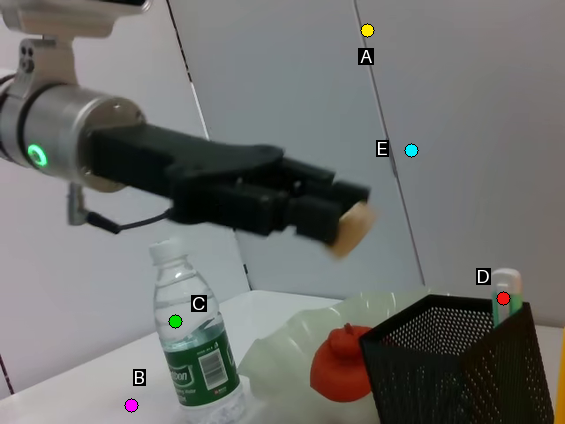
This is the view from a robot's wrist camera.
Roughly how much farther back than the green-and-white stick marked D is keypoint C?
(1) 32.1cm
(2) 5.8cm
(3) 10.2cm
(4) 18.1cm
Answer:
4
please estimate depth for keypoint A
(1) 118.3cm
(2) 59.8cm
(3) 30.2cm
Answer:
2
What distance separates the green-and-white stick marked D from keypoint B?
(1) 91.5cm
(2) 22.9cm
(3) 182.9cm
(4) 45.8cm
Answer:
4
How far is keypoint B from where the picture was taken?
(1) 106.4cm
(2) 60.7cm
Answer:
2
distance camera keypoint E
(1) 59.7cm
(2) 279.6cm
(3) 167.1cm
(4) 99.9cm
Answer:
1
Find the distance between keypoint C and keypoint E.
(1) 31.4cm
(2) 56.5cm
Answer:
1
